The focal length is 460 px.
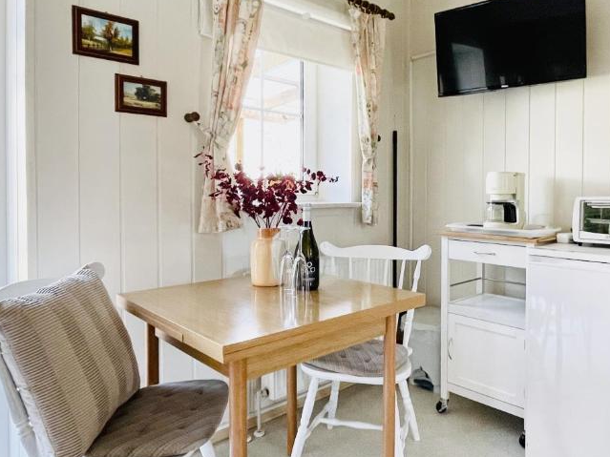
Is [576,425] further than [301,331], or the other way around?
[576,425]

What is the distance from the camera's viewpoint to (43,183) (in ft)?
6.13

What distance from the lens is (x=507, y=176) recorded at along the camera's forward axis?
2252mm

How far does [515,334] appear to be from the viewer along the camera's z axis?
2083 mm

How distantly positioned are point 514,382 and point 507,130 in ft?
4.61

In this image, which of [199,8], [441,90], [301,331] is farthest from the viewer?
[441,90]

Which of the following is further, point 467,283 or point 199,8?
point 467,283

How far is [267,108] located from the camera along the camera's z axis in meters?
2.66

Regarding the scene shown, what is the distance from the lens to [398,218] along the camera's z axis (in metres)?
3.12

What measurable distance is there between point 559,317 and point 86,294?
1.72 metres

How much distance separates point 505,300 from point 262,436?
1456 millimetres

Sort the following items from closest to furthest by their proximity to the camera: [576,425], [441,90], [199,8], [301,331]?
1. [301,331]
2. [576,425]
3. [199,8]
4. [441,90]

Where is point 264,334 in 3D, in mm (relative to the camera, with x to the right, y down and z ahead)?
(-99, 284, 1296)

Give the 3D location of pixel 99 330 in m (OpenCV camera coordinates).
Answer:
(-0.58, 0.29, 1.45)

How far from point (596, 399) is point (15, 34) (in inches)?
104

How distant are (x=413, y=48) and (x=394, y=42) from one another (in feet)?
0.47

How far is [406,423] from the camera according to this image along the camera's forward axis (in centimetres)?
204

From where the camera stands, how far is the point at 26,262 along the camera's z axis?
1.88 metres

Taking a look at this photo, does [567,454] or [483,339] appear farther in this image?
[483,339]

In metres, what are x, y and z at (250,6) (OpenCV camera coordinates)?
(-0.25, -1.09, 2.24)

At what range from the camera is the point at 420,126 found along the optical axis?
3.05 metres

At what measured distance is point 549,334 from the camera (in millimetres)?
1826

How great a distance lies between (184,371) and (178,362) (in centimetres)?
6
